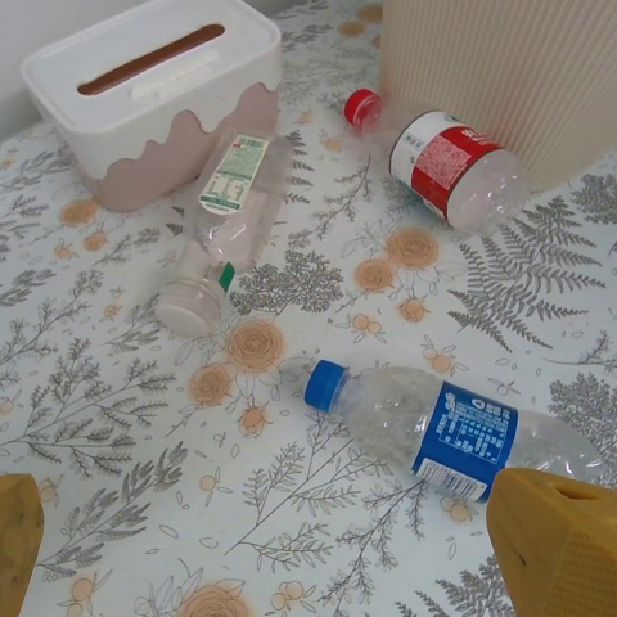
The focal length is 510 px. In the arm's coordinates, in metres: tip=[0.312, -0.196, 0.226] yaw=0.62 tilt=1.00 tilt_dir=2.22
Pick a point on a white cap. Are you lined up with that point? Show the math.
White cap: pixel (190, 307)
Spot straight below the gripper: (285, 578)
Gap right in the image ≈ -0.055 m
Gap up in the image ≈ 0.155 m
Image right, in the arm's axes = (cos(yaw), sin(yaw)) = (cos(0.62), sin(0.62)) = (0.814, 0.581)
Image up, in the arm's axes = (-sin(yaw), cos(yaw)) = (-0.581, 0.814)
Move = gap right × image right + gap up × image up = -0.055 × (0.814, 0.581) + 0.155 × (-0.581, 0.814) = (-0.135, 0.094) m
Target = tip + move = (0.312, -0.196) + (-0.135, 0.094) = (0.177, -0.102) m
Distance to move = √((-0.135)² + 0.094²) = 0.165 m
Lined up (within 0.02 m)? 0.165 ≥ 0.02, so no
